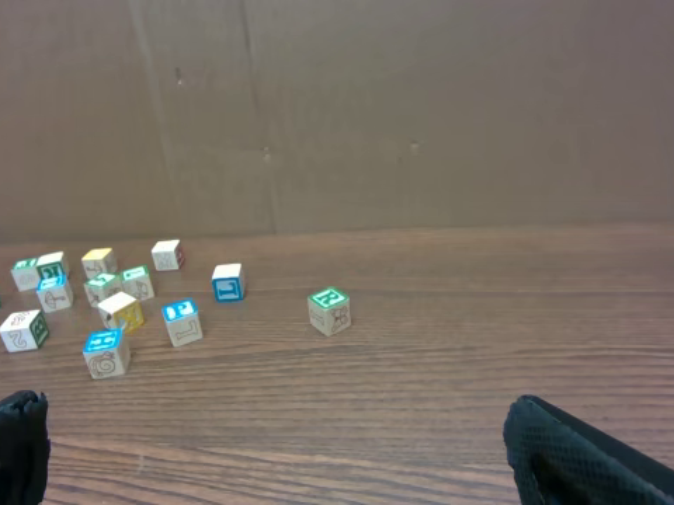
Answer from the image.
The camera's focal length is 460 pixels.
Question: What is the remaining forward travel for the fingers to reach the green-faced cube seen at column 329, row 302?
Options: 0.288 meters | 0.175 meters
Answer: 0.288 meters

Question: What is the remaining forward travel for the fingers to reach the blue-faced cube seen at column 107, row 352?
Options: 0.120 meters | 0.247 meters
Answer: 0.247 meters

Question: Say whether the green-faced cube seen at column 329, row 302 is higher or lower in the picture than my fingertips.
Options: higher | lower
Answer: higher

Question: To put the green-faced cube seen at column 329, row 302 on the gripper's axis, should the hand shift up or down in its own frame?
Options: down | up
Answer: down

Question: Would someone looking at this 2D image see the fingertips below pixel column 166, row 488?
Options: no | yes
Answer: no

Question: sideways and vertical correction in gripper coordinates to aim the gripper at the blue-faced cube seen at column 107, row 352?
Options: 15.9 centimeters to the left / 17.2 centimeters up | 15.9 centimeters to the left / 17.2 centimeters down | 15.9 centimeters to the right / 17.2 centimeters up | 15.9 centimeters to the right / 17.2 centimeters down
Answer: 15.9 centimeters to the left / 17.2 centimeters down

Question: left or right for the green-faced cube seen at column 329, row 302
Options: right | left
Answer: right

